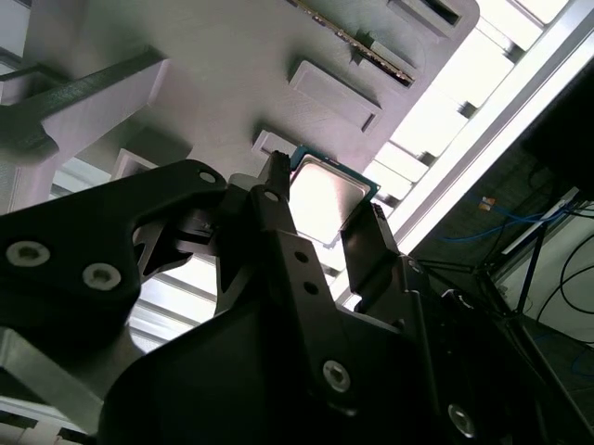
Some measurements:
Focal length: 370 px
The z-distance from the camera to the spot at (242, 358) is 6.8 cm.
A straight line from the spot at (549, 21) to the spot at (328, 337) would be 24.0 cm long.
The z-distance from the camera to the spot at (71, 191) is 27.2 cm.
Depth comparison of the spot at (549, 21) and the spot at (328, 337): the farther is the spot at (549, 21).
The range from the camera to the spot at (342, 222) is 16.2 cm.
